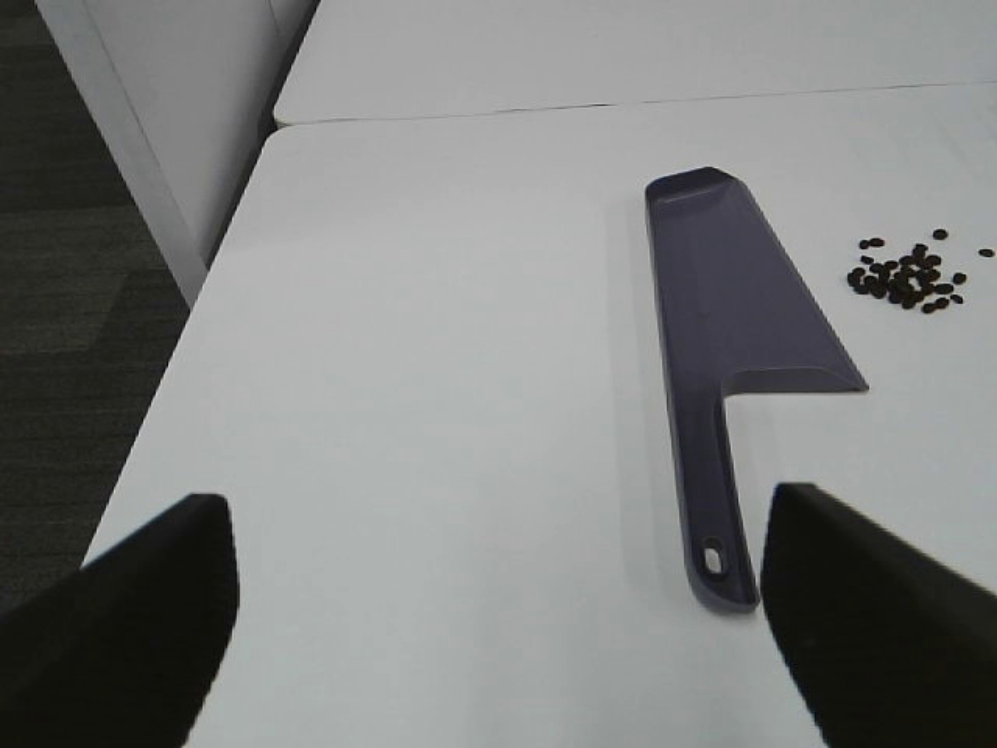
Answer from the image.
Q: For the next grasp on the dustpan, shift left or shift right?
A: right
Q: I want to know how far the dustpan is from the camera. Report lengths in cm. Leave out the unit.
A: 46.9
